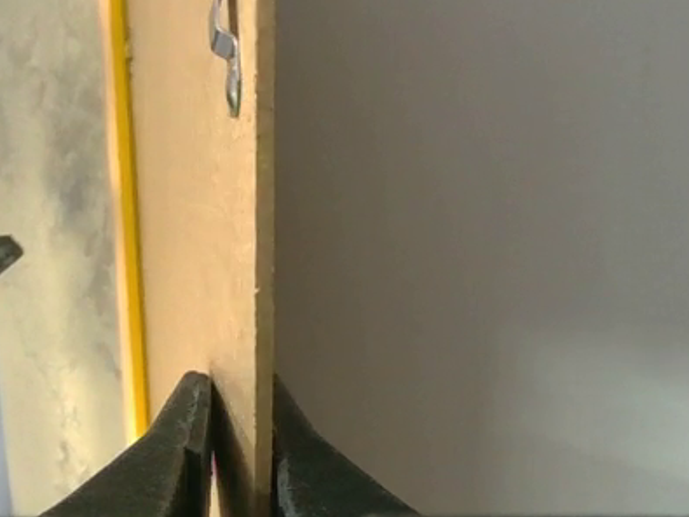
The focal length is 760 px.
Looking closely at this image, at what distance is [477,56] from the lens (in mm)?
220

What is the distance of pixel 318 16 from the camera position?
0.885 feet

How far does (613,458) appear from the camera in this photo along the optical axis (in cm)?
20.0

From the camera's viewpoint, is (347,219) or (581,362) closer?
(581,362)

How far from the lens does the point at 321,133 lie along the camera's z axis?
275mm

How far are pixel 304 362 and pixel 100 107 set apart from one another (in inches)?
8.52

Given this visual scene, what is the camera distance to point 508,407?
22.3 centimetres

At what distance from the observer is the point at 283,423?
0.11 m

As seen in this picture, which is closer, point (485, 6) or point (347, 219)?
point (485, 6)

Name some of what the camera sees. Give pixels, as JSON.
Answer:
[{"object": "board", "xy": [194, 193]}]

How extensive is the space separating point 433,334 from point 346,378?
0.05 metres

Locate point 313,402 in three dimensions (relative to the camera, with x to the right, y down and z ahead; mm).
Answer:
(-13, 56, 295)

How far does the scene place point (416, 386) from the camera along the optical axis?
0.824ft

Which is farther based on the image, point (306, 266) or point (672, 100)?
point (306, 266)

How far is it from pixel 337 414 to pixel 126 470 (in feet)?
0.65

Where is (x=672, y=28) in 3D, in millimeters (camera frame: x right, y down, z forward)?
(71, -50, 180)

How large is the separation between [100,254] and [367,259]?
0.24m

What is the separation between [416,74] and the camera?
0.24 metres
